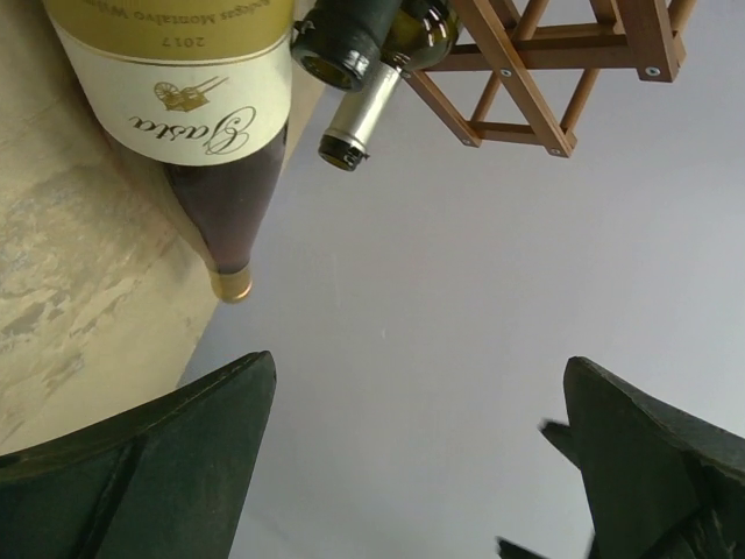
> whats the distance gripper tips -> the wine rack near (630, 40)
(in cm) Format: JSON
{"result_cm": 21.7}
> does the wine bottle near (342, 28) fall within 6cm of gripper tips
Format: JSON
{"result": false}
